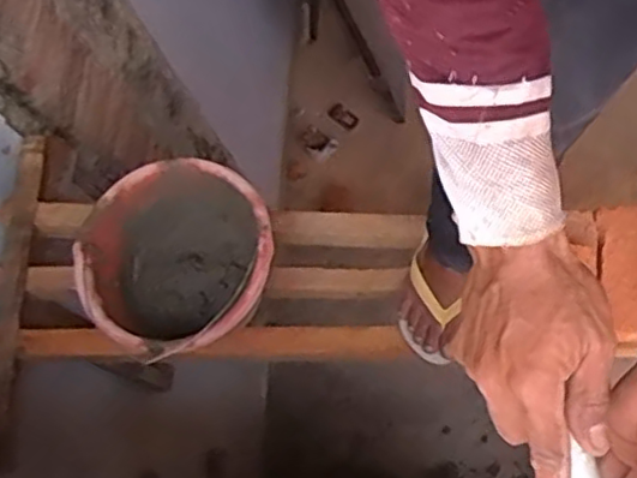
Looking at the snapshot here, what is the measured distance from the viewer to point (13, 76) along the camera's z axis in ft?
4.430

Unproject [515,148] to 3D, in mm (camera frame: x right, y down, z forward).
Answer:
(101, -46, 377)

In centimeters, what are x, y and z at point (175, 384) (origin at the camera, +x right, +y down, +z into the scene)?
(-29.5, 32.4, 178.3)

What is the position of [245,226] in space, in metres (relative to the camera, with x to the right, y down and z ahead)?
(-0.095, -0.017, 1.169)

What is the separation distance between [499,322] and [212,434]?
70.84 inches

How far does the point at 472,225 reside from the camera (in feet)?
1.327

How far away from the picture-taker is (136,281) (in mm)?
1115

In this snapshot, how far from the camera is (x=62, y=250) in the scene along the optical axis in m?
1.289

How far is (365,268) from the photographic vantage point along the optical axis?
1172 millimetres

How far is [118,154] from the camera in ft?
5.650

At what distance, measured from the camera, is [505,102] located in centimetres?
37.0

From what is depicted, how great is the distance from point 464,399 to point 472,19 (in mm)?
2418

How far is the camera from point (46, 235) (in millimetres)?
1246

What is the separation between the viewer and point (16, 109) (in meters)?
1.323
